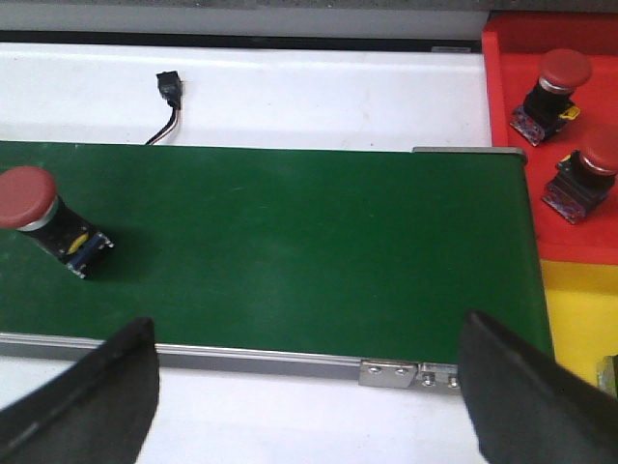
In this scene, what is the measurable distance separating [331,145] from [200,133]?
12.4 cm

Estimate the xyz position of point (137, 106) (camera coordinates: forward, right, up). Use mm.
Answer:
(467, -164, 111)

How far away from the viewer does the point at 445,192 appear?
321 mm

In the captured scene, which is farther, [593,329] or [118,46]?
[118,46]

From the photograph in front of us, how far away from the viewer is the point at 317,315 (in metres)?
0.289

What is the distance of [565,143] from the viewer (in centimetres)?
41.0

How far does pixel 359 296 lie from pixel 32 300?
0.208 meters

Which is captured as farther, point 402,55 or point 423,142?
point 402,55

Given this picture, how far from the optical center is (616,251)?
1.085 ft

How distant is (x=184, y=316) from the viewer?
0.966 ft

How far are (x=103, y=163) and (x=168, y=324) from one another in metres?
0.136

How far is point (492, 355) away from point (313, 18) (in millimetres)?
433

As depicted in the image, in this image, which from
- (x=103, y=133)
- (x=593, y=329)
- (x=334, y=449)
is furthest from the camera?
(x=103, y=133)

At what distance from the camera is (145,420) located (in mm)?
103

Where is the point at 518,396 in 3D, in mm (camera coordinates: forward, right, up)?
(86, 38, -32)

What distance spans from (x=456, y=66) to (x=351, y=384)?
317 mm

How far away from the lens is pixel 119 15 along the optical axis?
0.481 m

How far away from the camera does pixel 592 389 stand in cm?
8.0

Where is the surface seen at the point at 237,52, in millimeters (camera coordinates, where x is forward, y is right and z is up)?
(493, -71, 173)

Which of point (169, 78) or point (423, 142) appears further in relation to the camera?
point (169, 78)

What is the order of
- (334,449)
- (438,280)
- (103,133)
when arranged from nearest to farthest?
(438,280)
(334,449)
(103,133)

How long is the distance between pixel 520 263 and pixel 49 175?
0.915 ft

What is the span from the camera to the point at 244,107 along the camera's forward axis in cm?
45.8
